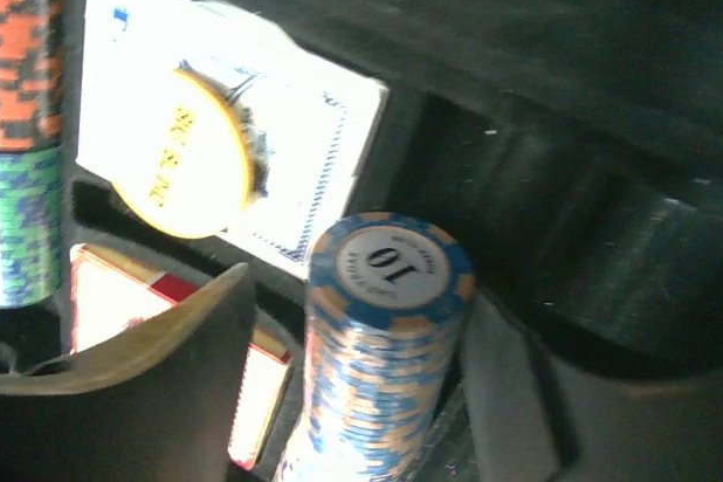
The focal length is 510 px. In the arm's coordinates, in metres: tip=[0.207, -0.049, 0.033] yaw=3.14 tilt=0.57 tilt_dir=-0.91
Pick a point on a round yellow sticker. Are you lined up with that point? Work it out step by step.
Round yellow sticker: at (183, 183)
Where the gripper would land: (354, 271)
Error right in the image ≈ -0.044 m
Error up in the image ≈ 0.028 m
Image right, in the arm's axes = (cos(yaw), sin(yaw)) = (cos(3.14), sin(3.14)) = (-1.000, 0.002)
Image up, in the arm's axes = (-sin(yaw), cos(yaw)) = (-0.002, -1.000)
Move = error right · image right + error up · image up = -0.044 · (-1.000, 0.002) + 0.028 · (-0.002, -1.000) = (0.044, -0.028) m
New position = tip + move = (0.207, -0.049) + (0.044, -0.028) = (0.251, -0.077) m
Length of the move = √(0.044² + (-0.028)²) = 0.052 m
Lined up (within 0.02 m)? 0.052 ≥ 0.02, so no
